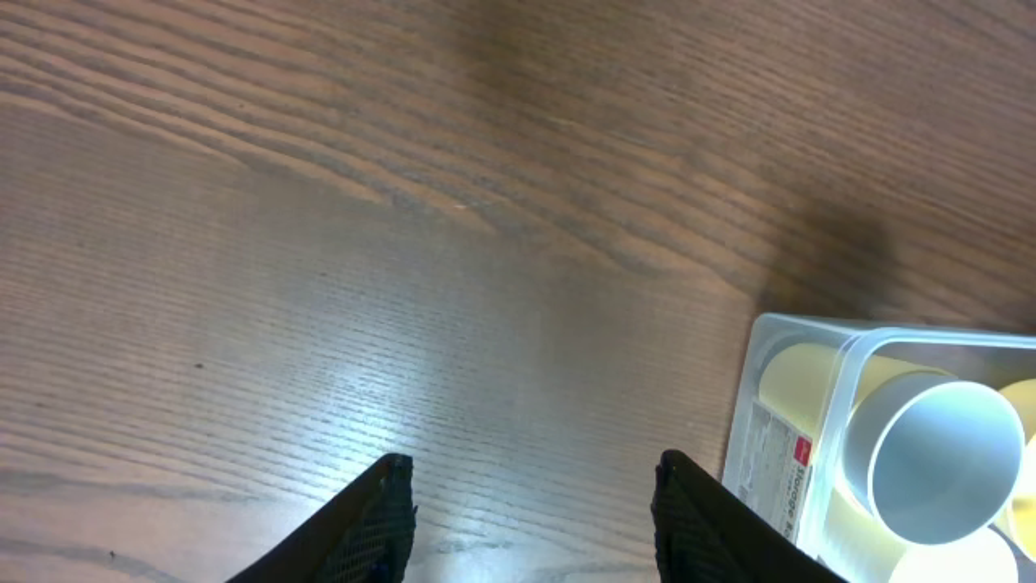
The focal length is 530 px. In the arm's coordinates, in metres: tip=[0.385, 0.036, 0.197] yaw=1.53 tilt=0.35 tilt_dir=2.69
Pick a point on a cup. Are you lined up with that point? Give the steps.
Cup: at (933, 447)
Where the gripper would land: (467, 303)
Error right in the picture ≈ 0.209 m
Error up in the picture ≈ -0.055 m
Picture right, in the arm's axes = (cos(yaw), sin(yaw)) = (cos(1.53), sin(1.53)) = (0.041, 0.999)
Picture up, in the arm's axes = (-sin(yaw), cos(yaw)) = (-0.999, 0.041)
Move = error right × picture right + error up × picture up = 0.209 × (0.041, 0.999) + (-0.055) × (-0.999, 0.041) = (0.064, 0.207) m
Goal = tip + move = (0.385, 0.036) + (0.064, 0.207) = (0.449, 0.243) m
Length of the move = √(0.064² + 0.207²) = 0.217 m
Lined up (within 0.02 m)? 0.217 ≥ 0.02, so no
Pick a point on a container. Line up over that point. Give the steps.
Container: at (782, 472)
Where the gripper would land: (467, 303)
Error right in the picture ≈ 0.155 m
Error up in the picture ≈ -0.077 m
Picture right, in the arm's axes = (cos(yaw), sin(yaw)) = (cos(1.53), sin(1.53)) = (0.041, 0.999)
Picture up, in the arm's axes = (-sin(yaw), cos(yaw)) = (-0.999, 0.041)
Move = error right × picture right + error up × picture up = 0.155 × (0.041, 0.999) + (-0.077) × (-0.999, 0.041) = (0.083, 0.152) m
Goal = tip + move = (0.385, 0.036) + (0.083, 0.152) = (0.468, 0.188) m
Length of the move = √(0.083² + 0.152²) = 0.173 m
Lined up before the move (within 0.02 m)? 0.173 ≥ 0.02, so no
